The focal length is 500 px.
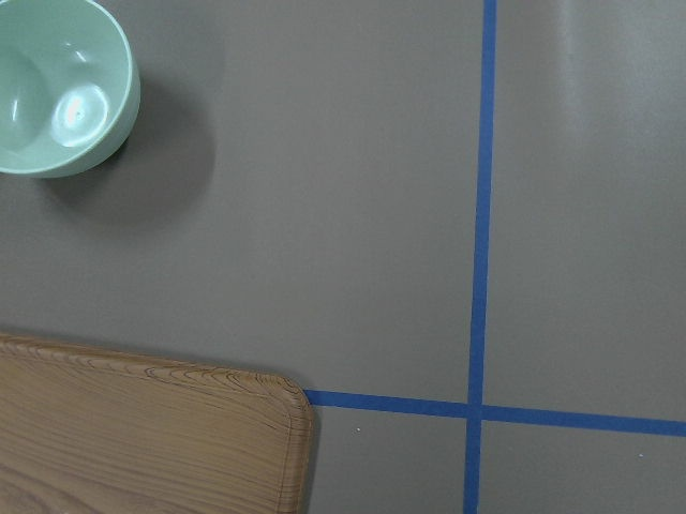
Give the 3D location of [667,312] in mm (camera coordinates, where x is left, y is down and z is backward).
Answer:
(-225, 36, -346)

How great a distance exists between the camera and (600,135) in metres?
0.370

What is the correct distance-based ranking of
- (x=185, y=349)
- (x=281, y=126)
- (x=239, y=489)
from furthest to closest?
1. (x=281, y=126)
2. (x=185, y=349)
3. (x=239, y=489)

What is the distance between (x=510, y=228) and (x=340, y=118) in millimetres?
152

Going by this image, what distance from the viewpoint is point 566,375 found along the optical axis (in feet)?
1.121

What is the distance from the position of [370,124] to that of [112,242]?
0.698 ft

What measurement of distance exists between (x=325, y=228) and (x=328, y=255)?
0.020 metres

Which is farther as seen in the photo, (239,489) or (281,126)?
(281,126)

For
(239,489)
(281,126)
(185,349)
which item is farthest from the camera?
(281,126)

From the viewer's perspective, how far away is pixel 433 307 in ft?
1.159

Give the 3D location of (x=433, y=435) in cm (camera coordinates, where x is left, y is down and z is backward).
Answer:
(-6.1, 11.9, -33.9)

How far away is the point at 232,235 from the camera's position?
0.369 meters

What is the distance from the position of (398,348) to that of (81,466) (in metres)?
0.230

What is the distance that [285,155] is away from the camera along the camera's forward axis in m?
0.378

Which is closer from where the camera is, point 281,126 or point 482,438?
point 482,438

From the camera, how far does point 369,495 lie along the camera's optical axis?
333mm

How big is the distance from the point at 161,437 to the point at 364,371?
0.477ft

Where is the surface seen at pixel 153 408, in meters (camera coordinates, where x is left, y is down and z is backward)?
(0.130, 0.102, -0.341)

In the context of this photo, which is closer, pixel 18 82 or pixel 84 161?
pixel 84 161

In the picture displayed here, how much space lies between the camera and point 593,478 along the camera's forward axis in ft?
1.082

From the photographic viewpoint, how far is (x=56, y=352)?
0.351 metres

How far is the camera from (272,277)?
1.187ft

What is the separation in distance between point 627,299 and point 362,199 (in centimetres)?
19.9
